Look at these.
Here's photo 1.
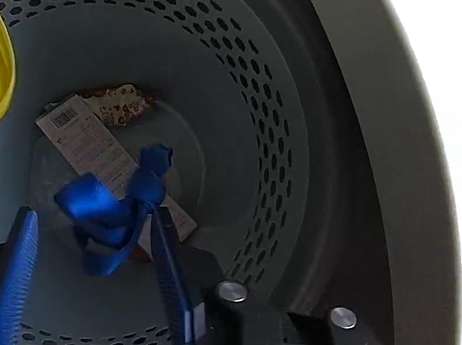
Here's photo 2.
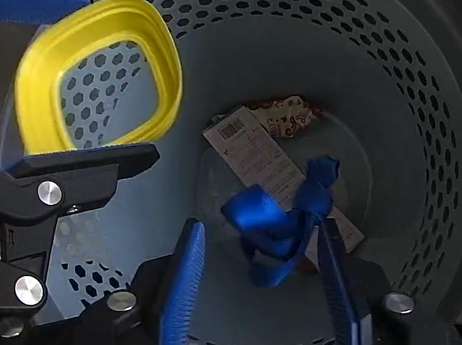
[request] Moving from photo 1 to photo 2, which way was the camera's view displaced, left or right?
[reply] left
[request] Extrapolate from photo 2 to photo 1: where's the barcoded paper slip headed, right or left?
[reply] left
